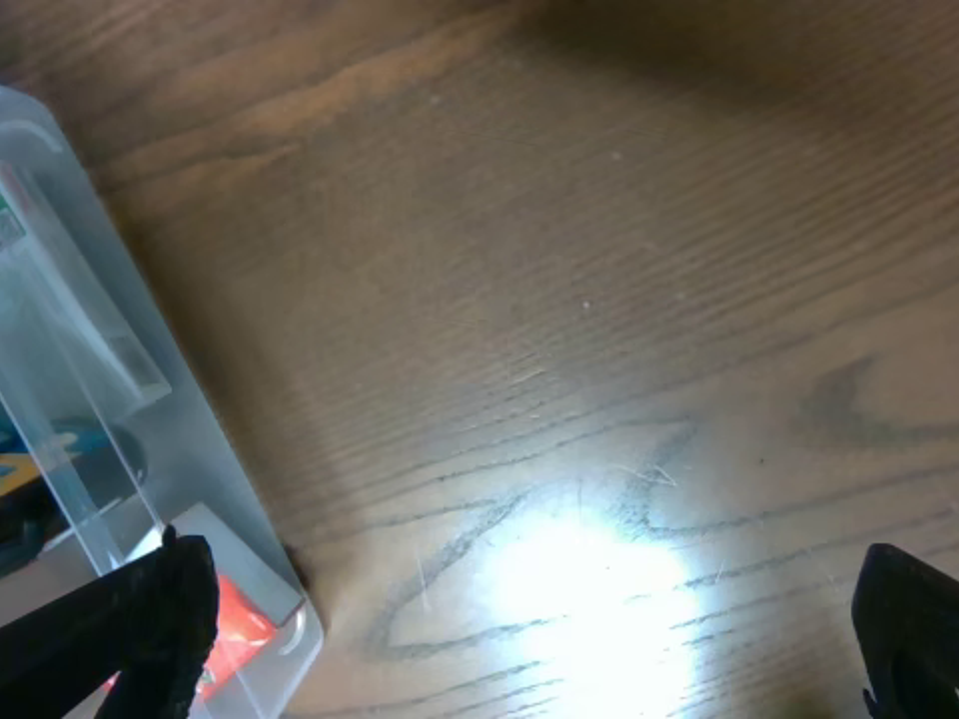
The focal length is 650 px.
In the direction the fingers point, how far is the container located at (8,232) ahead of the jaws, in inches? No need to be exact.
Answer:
about 8 in
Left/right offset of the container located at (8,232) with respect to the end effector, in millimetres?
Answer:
221 mm left
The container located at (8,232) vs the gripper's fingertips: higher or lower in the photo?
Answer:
higher
